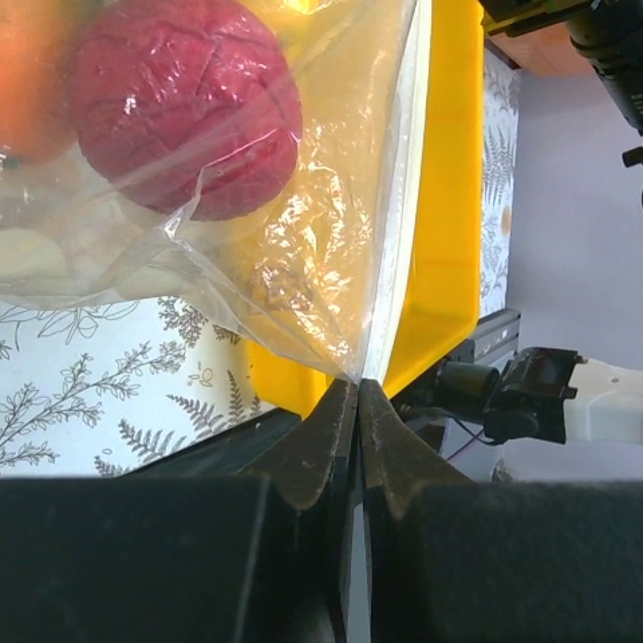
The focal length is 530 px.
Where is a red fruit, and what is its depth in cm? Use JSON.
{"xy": [182, 90], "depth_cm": 14.9}
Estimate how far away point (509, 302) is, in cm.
80.4
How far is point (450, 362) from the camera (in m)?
0.565
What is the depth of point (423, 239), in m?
0.475
